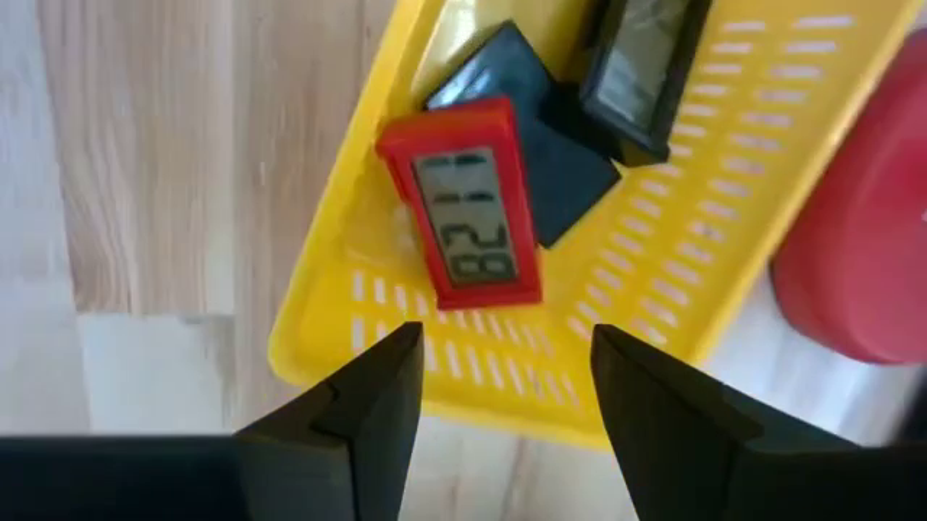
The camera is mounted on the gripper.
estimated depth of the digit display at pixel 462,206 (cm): 13.1
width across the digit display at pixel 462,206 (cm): 2.1
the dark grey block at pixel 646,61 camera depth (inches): 5.2
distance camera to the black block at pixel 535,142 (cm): 14.1
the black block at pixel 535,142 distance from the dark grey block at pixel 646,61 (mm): 38
